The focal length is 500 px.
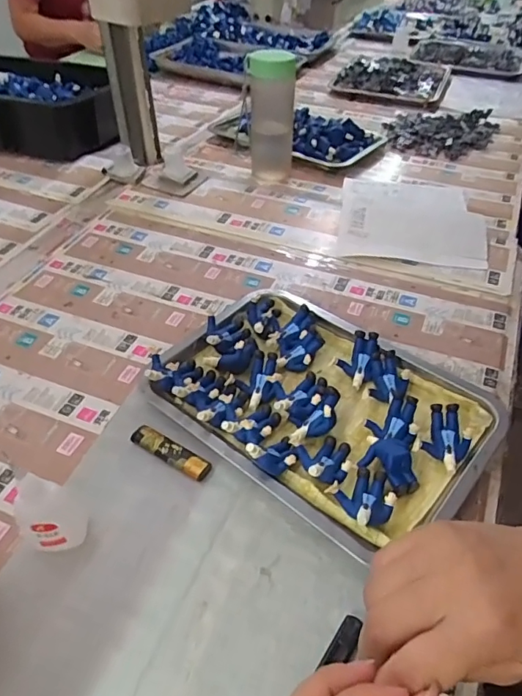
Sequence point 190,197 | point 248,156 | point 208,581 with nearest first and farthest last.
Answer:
1. point 208,581
2. point 190,197
3. point 248,156

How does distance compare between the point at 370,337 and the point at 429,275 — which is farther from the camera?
the point at 429,275

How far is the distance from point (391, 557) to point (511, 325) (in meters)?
0.41

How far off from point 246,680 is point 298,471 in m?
0.16

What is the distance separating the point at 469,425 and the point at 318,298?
23.5 centimetres

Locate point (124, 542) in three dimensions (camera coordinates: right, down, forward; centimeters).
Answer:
(-10.7, 15.3, 38.6)

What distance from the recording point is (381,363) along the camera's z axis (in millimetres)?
478

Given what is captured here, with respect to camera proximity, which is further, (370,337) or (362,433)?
(370,337)

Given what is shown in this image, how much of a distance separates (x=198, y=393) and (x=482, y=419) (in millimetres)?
262

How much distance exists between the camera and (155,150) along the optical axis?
2.839ft

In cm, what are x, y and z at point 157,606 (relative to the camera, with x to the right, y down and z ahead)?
(-7.5, 18.8, 35.4)

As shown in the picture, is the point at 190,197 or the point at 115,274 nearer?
the point at 115,274

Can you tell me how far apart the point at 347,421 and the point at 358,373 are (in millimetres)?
57

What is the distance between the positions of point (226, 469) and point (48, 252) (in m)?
0.42

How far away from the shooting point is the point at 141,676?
1.052 feet

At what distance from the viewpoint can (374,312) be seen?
1.903 feet

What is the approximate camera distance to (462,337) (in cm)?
54.5

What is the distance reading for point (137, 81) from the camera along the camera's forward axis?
782 millimetres

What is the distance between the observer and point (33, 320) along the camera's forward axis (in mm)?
586

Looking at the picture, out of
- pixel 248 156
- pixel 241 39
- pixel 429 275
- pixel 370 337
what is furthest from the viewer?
pixel 241 39

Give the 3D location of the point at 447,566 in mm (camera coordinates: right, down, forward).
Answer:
(85, 100, 218)

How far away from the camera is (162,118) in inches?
41.77

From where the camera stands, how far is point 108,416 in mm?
485
